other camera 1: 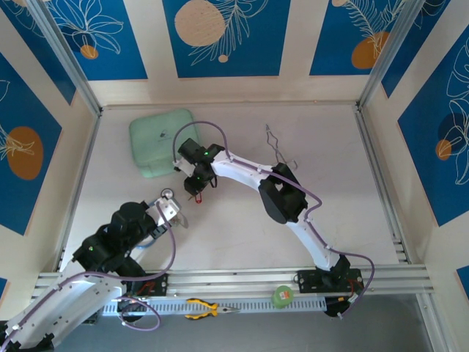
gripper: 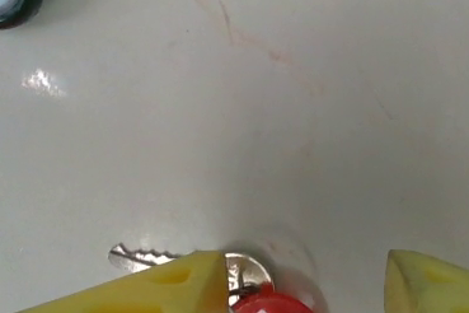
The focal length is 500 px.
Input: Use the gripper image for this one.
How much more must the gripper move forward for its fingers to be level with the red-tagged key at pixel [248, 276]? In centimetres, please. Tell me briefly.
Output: 1.4 cm or so.
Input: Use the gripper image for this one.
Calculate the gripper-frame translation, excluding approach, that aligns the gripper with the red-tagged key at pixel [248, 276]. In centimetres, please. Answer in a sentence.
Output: Shift it 1.3 cm left and 1.5 cm down.
